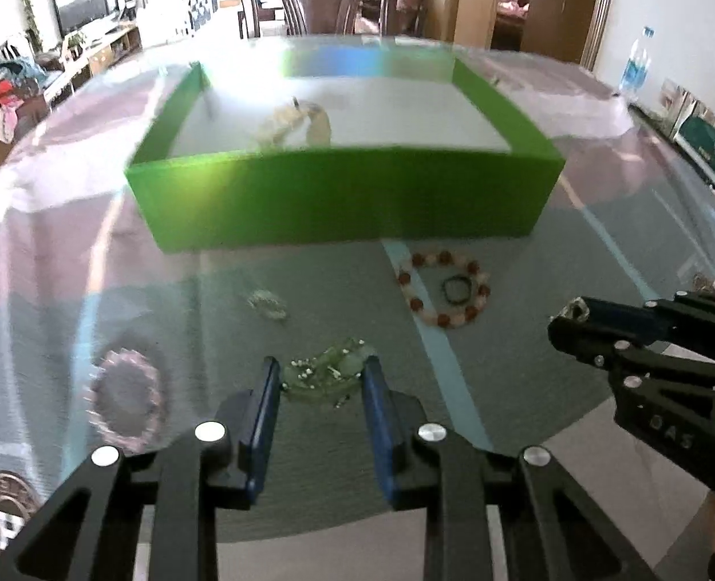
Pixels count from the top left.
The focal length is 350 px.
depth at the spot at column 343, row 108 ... 33.8 cm
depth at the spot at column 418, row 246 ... 23.5 cm
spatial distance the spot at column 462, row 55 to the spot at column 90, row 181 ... 65.6 cm
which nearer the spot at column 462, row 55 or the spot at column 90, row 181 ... the spot at column 90, row 181
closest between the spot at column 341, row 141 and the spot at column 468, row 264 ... the spot at column 468, row 264
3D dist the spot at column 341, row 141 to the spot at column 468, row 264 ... 16.3 cm
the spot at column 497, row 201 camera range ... 21.8 cm
